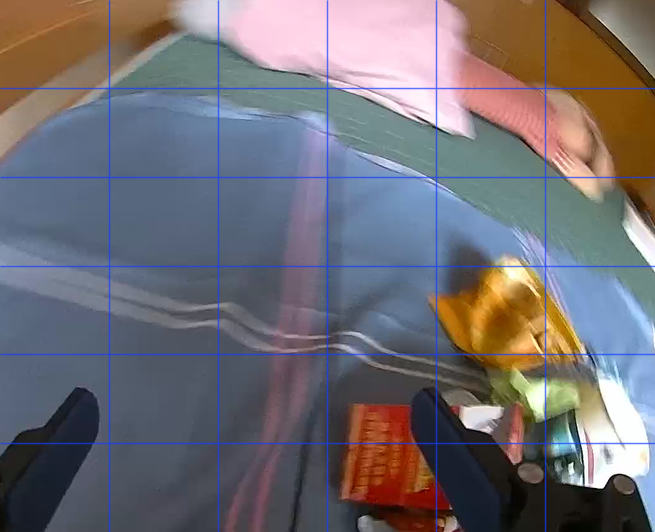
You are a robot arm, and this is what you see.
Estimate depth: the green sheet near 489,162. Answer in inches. 26.0
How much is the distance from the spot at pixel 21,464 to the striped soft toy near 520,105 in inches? 42.7
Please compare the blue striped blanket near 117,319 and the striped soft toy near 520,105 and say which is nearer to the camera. blue striped blanket
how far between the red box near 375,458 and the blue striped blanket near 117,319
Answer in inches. 6.8
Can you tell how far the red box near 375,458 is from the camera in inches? 7.5
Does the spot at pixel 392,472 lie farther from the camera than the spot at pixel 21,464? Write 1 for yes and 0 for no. 1
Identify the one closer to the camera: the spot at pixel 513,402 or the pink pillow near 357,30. spot at pixel 513,402
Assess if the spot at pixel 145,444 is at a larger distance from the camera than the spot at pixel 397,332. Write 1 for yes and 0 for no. 0
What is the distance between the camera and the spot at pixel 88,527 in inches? 5.0
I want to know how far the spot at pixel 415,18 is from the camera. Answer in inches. 26.4
